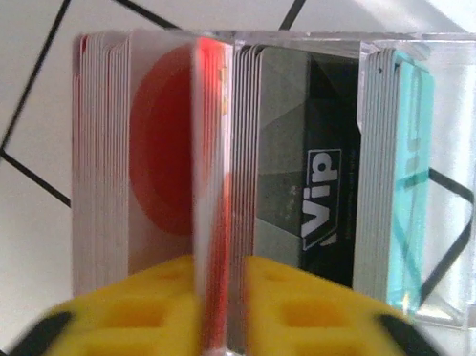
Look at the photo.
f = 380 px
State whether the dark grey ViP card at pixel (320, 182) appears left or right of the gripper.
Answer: right
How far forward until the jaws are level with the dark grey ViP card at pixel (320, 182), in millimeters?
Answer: 26
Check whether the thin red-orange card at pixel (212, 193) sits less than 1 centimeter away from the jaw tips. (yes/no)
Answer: No
